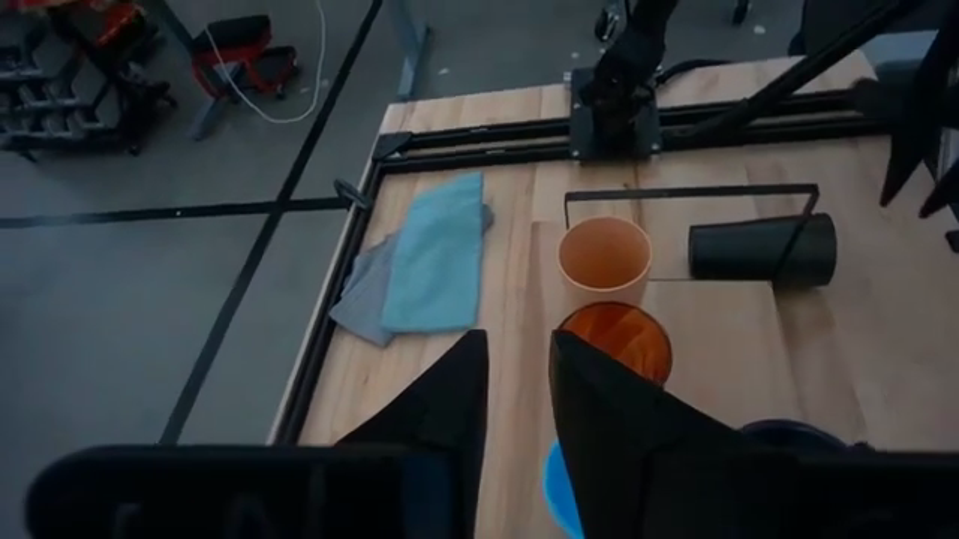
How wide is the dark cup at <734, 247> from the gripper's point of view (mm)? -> 63
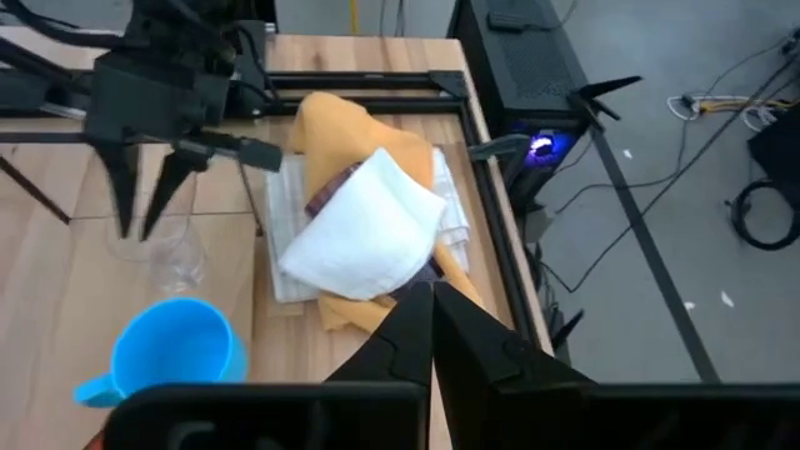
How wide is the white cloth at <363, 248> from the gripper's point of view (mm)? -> 114
